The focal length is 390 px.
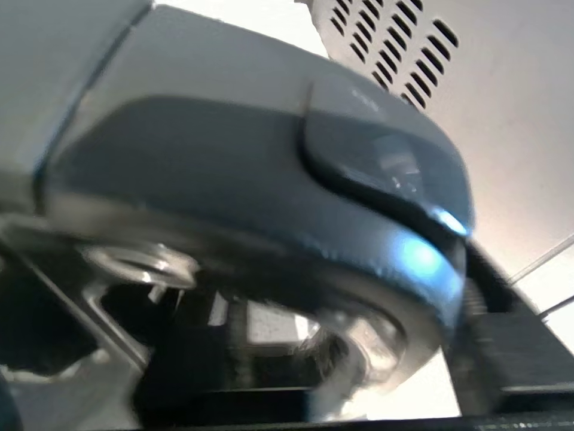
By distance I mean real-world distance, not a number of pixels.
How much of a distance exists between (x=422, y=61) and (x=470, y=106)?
2.11 inches

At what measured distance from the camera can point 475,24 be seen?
8.50 inches

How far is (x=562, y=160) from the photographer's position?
0.187m

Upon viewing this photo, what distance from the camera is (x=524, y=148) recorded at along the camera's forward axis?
20.5 cm

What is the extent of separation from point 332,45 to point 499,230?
22.1cm

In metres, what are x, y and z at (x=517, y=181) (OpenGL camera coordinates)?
(0.133, 0.019, -0.215)

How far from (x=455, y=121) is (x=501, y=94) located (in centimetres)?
3.8

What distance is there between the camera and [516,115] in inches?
8.08

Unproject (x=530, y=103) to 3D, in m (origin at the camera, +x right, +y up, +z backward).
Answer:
(0.128, 0.059, -0.196)

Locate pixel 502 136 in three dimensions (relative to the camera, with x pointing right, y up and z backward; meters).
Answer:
(0.125, 0.046, -0.217)

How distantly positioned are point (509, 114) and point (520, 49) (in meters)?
0.033

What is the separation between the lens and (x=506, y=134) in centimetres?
21.4

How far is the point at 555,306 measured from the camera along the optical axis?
0.212m

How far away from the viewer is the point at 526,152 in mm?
205

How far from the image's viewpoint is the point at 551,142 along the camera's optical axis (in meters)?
0.191

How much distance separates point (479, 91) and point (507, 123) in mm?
27

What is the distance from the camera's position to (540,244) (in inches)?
8.35
